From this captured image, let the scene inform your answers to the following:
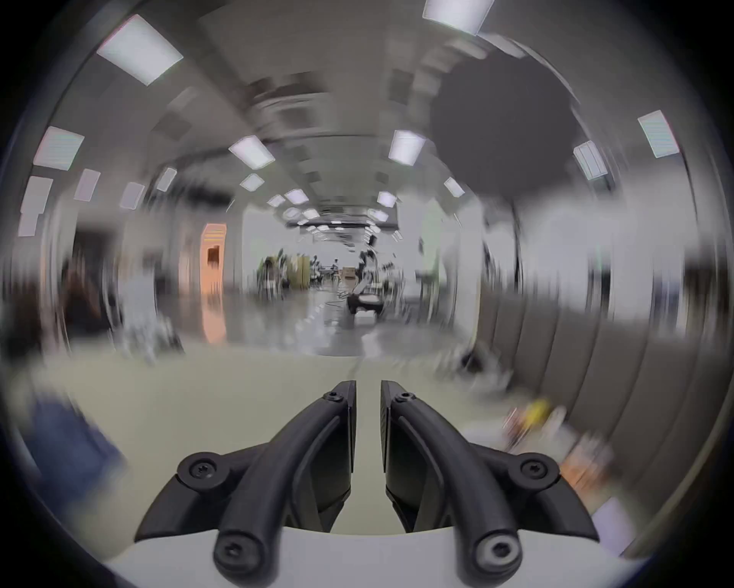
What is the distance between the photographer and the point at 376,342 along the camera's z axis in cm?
266.4

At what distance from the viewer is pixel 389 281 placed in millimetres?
4304

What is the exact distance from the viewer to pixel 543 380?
0.53 meters

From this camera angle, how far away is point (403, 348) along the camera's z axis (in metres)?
2.52

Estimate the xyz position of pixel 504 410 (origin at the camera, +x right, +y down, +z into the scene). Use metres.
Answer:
(0.447, 0.375, 0.551)

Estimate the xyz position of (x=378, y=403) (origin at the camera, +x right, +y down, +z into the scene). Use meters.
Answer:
(0.034, 0.328, 0.605)

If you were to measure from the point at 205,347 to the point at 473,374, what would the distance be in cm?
112.0

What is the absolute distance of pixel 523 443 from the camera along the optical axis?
38.5 centimetres

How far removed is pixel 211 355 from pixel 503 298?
49.38 inches

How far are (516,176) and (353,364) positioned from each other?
1.18m

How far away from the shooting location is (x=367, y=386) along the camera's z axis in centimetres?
70.2

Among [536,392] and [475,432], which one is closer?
[475,432]

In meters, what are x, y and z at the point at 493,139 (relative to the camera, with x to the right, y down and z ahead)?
(0.594, -0.726, 0.735)

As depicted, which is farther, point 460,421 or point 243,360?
point 243,360

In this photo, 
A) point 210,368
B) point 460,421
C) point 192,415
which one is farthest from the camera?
point 210,368

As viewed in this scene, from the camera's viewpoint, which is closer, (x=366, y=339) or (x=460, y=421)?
(x=460, y=421)

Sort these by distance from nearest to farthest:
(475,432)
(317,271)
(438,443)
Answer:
1. (438,443)
2. (475,432)
3. (317,271)

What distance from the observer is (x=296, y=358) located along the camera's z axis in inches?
33.48

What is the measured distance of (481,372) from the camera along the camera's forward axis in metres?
0.74

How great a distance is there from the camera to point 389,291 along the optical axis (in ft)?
14.18

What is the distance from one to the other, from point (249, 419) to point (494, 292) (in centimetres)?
105.7

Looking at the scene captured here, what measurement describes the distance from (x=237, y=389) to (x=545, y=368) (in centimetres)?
97.9

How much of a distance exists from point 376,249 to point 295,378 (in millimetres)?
3731
